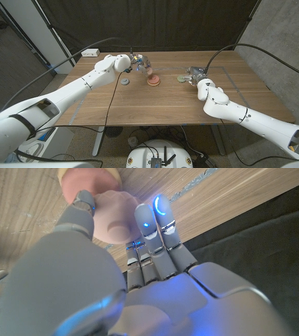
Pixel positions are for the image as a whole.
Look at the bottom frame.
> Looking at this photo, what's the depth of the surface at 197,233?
about 45.1 centimetres
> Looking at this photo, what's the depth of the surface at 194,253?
about 46.6 centimetres
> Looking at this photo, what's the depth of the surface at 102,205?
about 11.9 centimetres
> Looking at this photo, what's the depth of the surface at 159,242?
about 11.6 centimetres
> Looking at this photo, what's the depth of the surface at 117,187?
about 17.9 centimetres
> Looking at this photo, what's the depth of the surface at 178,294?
about 6.8 centimetres
